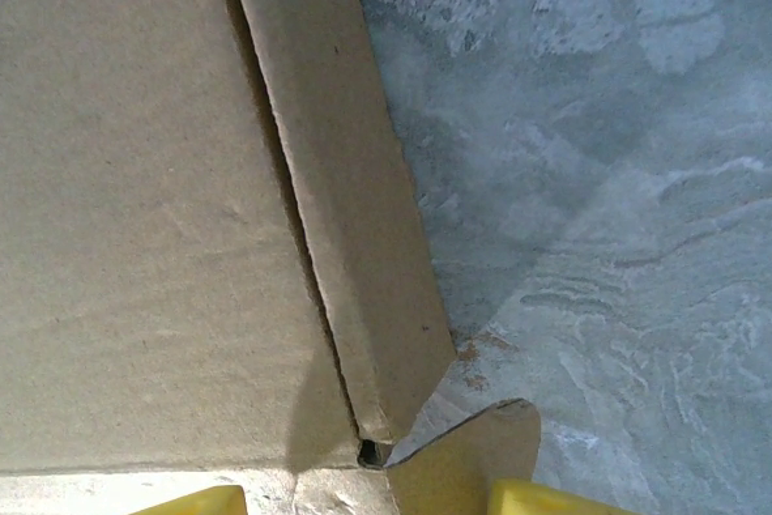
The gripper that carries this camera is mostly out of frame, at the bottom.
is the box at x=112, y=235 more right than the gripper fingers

no

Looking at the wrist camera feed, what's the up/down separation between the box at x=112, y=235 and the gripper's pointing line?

up: 45 mm

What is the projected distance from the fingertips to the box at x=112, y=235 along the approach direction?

~20 mm

